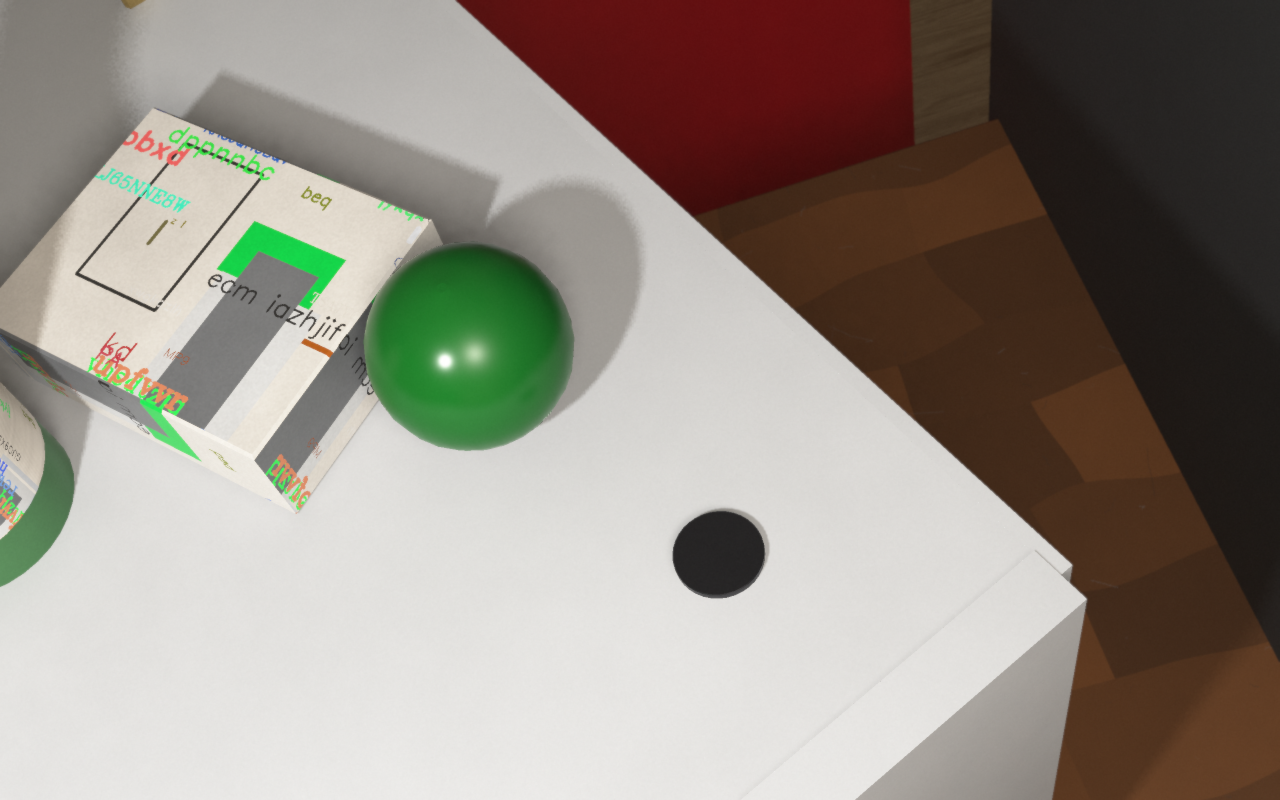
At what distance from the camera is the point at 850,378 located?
0.368m

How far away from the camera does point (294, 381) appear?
0.359 m

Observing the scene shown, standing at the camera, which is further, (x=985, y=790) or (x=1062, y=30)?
(x=1062, y=30)

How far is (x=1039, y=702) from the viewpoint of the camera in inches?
14.39

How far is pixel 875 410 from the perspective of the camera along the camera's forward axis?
363 millimetres

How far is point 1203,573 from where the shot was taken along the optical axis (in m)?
0.660

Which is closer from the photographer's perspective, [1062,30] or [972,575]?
[972,575]

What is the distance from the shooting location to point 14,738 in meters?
0.357

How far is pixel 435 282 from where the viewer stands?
342 mm

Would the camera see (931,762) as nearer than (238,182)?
Yes

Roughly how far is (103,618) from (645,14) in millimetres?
641

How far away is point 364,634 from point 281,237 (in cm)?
9.6

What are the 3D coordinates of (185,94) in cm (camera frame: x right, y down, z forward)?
(-12.6, -8.4, 44.8)

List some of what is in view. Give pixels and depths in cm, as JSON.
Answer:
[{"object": "coin", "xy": [718, 554], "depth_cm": 34.9}]

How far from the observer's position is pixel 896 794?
1.107 feet

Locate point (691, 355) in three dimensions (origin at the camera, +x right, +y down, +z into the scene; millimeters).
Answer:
(12, -10, 378)

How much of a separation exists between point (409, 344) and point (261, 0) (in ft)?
0.557

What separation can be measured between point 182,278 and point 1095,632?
0.419m
